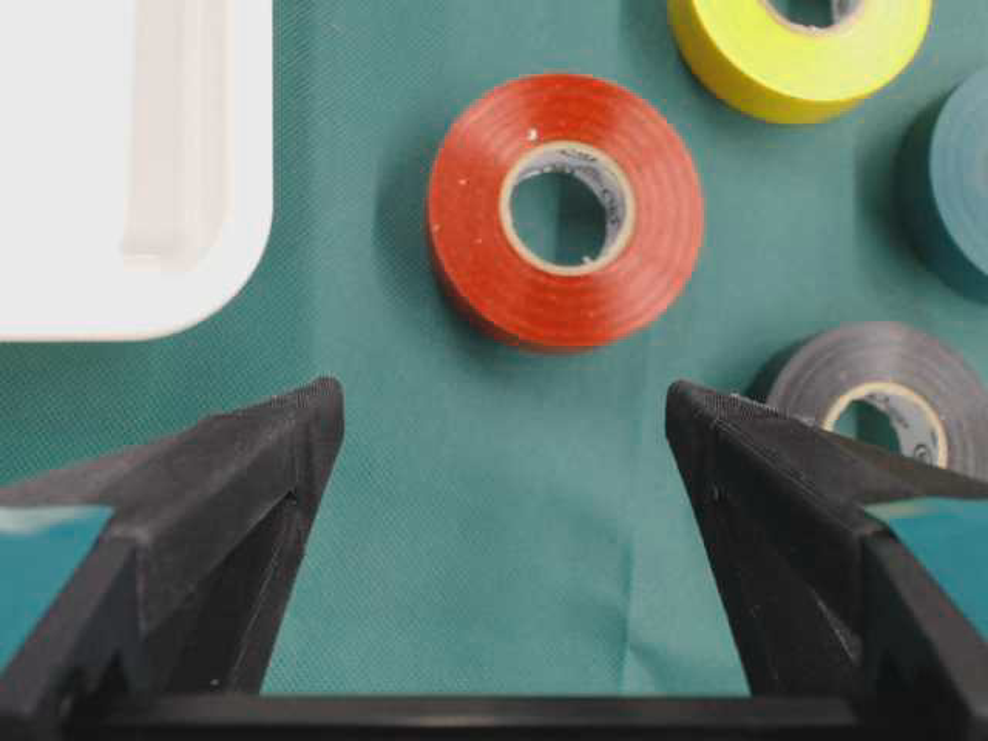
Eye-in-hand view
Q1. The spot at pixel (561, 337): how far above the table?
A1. 1.9 cm

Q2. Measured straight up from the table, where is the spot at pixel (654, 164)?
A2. 1.9 cm

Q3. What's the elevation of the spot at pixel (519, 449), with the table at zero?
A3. 0.0 cm

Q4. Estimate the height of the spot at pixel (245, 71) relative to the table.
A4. 3.9 cm

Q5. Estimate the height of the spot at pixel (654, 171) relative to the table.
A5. 1.9 cm

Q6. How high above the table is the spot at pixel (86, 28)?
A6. 0.0 cm

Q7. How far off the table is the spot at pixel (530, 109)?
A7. 1.9 cm

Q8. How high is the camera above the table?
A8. 26.3 cm

